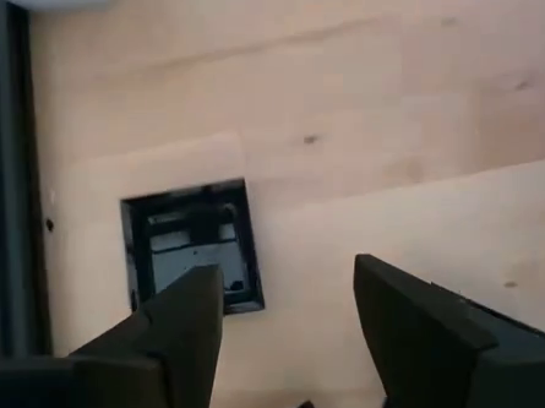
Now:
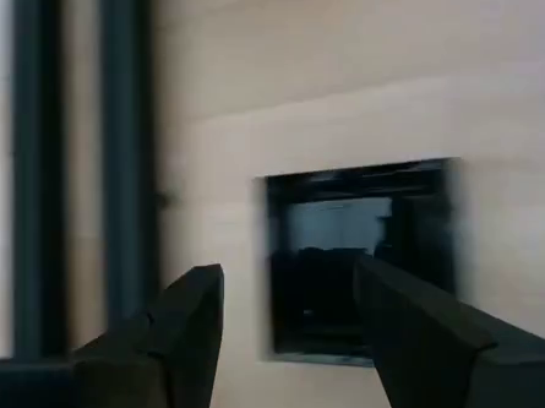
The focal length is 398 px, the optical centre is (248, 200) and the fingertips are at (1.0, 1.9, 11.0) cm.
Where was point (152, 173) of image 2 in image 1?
[36, 200]
